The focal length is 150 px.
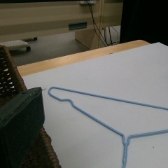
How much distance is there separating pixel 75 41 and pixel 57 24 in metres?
0.645

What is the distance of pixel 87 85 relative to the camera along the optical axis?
1.336 feet

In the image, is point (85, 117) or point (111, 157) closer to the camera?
point (111, 157)

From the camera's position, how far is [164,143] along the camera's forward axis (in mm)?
274

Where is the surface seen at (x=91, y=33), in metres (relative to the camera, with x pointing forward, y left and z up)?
(1.789, -0.089, 0.590)

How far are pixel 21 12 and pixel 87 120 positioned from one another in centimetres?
123.3

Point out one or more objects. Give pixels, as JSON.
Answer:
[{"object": "hanger", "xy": [116, 115]}]

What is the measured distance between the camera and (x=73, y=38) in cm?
214.7

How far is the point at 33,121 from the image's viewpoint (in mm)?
83

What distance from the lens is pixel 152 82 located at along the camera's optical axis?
424mm

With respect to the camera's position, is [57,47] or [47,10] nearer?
[47,10]

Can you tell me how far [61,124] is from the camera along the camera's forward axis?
1.008 ft

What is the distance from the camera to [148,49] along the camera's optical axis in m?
0.608

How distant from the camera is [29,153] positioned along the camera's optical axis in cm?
24.9

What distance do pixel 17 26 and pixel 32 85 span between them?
1083 mm

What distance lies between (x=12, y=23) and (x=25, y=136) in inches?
54.84

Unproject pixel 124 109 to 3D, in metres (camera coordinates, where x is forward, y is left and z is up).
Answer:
(0.341, -0.092, -0.058)

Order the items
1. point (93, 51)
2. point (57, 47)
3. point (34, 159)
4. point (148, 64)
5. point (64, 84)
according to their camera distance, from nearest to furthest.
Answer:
point (34, 159) → point (64, 84) → point (148, 64) → point (93, 51) → point (57, 47)
